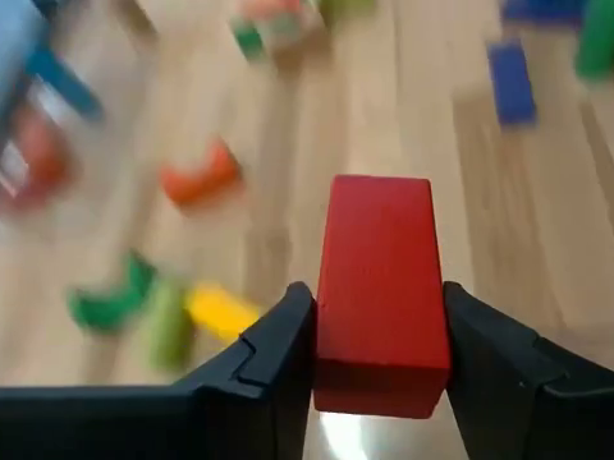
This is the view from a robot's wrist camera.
1. In a coordinate system for this image where y increases upward, would the red block @ <383, 346> get a higher y value than the blue block @ <507, 58>?
No.
2. If the photo were mistakenly rotated 180 degrees and then flipped top-to-bottom, which side of centre would the blue block @ <507, 58> be on, right or left?
Left.
3. If this image were rotated 180 degrees, on which side of the red block @ <383, 346> would the blue block @ <507, 58> be, right or left?
Left.
